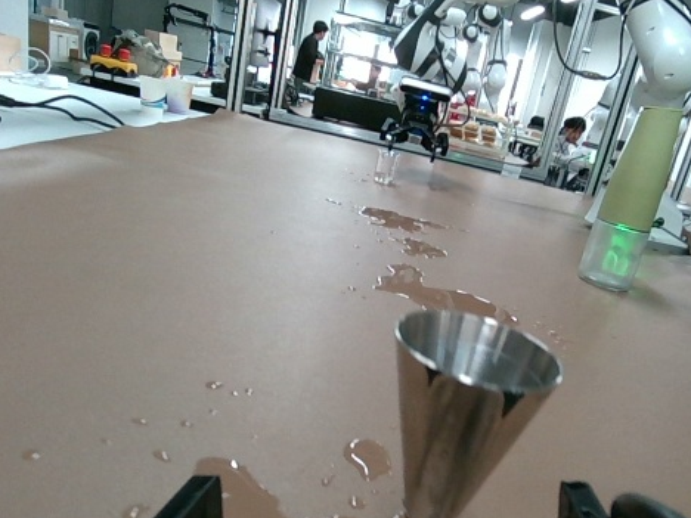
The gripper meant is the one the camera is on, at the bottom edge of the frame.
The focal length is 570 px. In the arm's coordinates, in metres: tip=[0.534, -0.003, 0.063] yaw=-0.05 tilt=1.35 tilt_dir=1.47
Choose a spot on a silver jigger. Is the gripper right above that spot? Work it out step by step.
Silver jigger: pixel (454, 382)
Spot straight below the gripper: (390, 508)
Gap right in the picture ≈ 0.007 m
Gap up in the picture ≈ -0.014 m (measured parallel to the ground, though from here the point appears above the landing spot)
Picture right, in the arm's axes = (cos(yaw), sin(yaw)) = (cos(-0.05), sin(-0.05)) = (0.999, -0.050)
Picture up, in the arm's axes = (-sin(yaw), cos(yaw)) = (0.050, 0.999)
Move = gap right × picture right + gap up × picture up = 0.007 × (0.999, -0.050) + (-0.014) × (0.050, 0.999) = (0.006, -0.014) m
New position = tip + move = (0.534, -0.003) + (0.006, -0.014) = (0.540, -0.017) m
Length of the move = √(0.006² + (-0.014)²) = 0.015 m
Lined up (within 0.02 m)? 0.015 < 0.02, so yes
